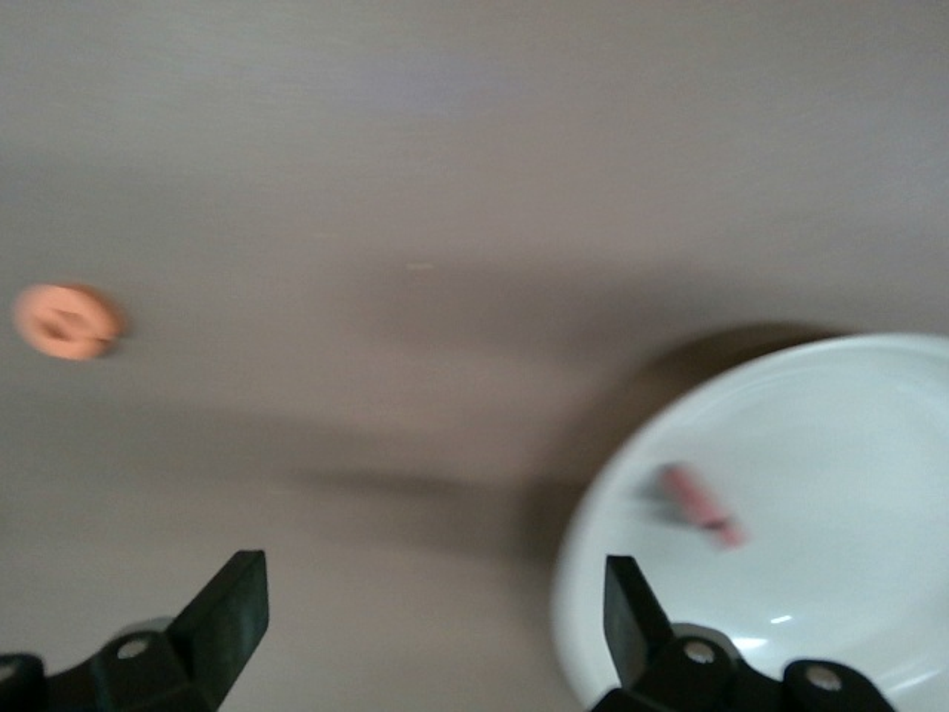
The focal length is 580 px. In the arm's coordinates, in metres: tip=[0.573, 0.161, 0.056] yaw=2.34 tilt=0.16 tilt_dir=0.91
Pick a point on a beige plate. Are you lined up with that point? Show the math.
Beige plate: at (801, 444)
Spot straight below the gripper: (445, 469)
Offset right in the picture ≈ 0.138 m
Offset up in the picture ≈ 0.008 m
Picture right, in the arm's axes = (cos(yaw), sin(yaw)) = (cos(2.34), sin(2.34)) = (-0.696, 0.718)
Picture up, in the arm's axes = (-sin(yaw), cos(yaw)) = (-0.718, -0.696)
Move = offset right * picture right + offset up * picture up = 0.138 * (-0.696, 0.718) + 0.008 * (-0.718, -0.696) = (-0.102, 0.094) m
Target = tip + move = (0.573, 0.161) + (-0.102, 0.094) = (0.471, 0.255) m
Length of the move = sqrt((-0.102)^2 + 0.094^2) = 0.139 m
Lined up (within 0.02 m)? 0.139 >= 0.02, so no
